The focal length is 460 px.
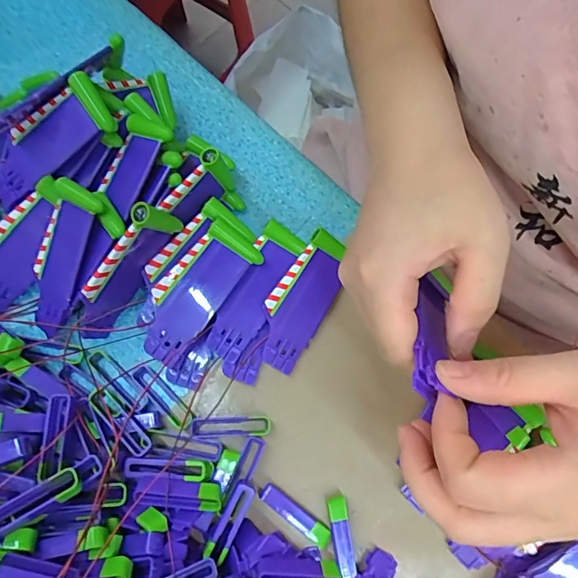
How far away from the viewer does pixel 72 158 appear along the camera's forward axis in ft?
0.934

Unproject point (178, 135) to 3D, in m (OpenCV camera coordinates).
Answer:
(-0.079, -0.110, 0.337)

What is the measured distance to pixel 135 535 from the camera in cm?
24.2

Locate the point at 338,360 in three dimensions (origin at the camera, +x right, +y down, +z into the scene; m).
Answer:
(0.032, 0.046, 0.296)

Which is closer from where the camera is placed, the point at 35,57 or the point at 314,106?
the point at 35,57

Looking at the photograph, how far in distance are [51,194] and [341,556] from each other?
26.5 cm

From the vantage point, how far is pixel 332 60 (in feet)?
2.644

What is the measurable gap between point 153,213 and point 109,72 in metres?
0.123

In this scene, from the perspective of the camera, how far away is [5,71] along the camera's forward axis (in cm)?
34.3

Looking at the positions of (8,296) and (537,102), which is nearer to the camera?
(537,102)

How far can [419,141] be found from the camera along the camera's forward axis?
22.0cm

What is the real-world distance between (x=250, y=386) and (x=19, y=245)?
166mm

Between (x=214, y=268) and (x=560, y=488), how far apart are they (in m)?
0.206

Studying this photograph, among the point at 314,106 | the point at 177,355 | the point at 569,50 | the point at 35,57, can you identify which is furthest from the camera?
the point at 314,106

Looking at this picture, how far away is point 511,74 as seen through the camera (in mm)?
213

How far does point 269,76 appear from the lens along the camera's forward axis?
784mm

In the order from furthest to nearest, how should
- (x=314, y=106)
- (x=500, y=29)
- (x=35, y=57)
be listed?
(x=314, y=106)
(x=35, y=57)
(x=500, y=29)

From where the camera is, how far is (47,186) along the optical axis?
0.919 ft

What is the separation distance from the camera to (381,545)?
265mm

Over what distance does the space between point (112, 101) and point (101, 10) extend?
111mm

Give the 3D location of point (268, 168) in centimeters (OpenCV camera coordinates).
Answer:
(-1.4, -8.5, 33.1)

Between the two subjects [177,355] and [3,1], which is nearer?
[177,355]

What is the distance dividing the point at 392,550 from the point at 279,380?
0.118 metres
